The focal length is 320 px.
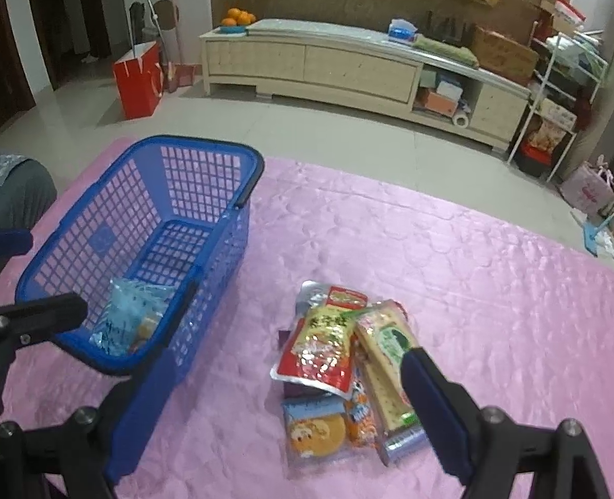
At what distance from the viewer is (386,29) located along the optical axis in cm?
130.3

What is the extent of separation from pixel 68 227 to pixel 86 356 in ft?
0.488

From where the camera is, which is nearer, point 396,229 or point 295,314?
point 295,314

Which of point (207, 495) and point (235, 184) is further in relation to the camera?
point (235, 184)

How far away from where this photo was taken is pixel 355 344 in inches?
11.69

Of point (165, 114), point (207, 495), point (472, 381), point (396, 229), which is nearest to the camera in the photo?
point (207, 495)

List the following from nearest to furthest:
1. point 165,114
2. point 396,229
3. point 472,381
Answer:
point 472,381 < point 396,229 < point 165,114

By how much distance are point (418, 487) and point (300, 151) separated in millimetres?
1156

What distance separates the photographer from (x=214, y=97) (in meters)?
1.474

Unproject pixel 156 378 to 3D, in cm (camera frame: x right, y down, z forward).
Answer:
(-4.8, 4.1, 8.7)

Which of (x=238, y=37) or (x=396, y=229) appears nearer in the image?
(x=396, y=229)

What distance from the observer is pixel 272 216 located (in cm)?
41.7

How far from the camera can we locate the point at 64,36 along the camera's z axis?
2.003 meters

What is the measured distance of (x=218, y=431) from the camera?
0.822ft

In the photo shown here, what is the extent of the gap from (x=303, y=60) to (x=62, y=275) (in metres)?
1.382

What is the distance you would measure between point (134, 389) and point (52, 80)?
3116 mm

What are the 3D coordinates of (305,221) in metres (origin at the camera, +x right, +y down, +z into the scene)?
(-0.002, -0.037, 0.417)

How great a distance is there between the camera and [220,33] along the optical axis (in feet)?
4.112

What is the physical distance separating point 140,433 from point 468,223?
1.596 ft

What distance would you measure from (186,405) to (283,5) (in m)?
1.798

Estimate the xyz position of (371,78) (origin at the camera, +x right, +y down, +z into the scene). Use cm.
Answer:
(30.0, -77.6, 127.2)

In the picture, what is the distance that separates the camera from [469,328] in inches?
13.29

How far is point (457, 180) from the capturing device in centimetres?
117.7
